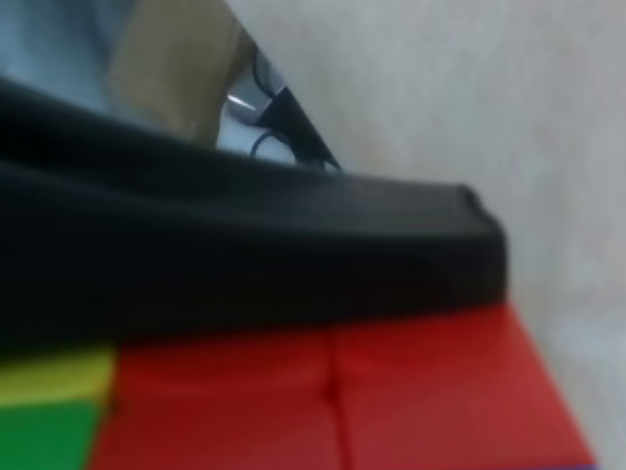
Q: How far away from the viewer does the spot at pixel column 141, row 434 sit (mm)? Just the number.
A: 96
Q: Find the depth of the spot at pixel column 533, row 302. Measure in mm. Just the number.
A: 347
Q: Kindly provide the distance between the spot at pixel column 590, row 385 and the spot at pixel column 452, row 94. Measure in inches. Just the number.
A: 4
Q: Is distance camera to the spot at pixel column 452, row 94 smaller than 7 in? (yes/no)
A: no
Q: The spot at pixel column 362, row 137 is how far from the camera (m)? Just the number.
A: 0.38
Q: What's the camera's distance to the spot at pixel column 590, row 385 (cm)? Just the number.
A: 34
